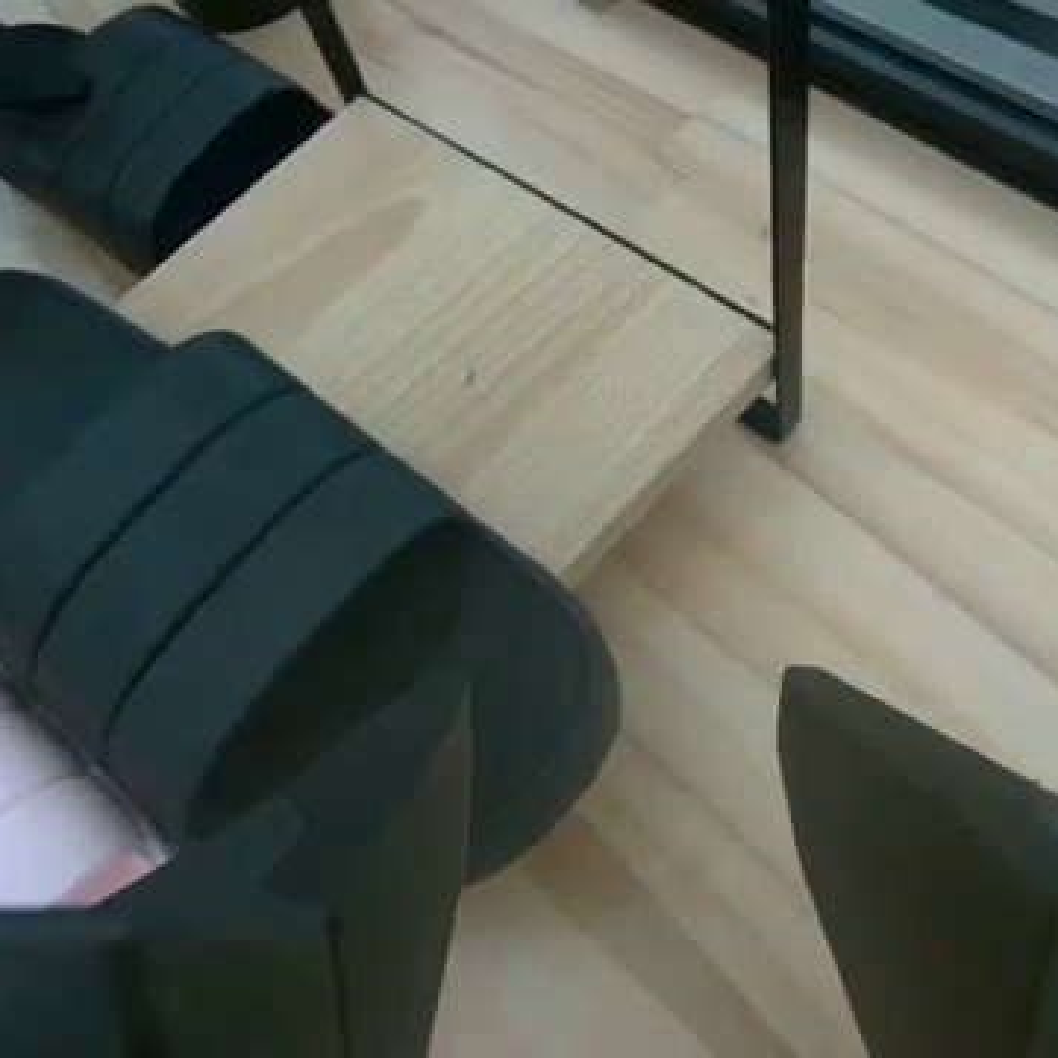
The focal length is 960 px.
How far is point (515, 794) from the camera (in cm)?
19.9
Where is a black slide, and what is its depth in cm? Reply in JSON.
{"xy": [233, 574], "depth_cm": 19.9}
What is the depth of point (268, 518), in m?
0.201
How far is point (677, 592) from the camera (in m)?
0.288
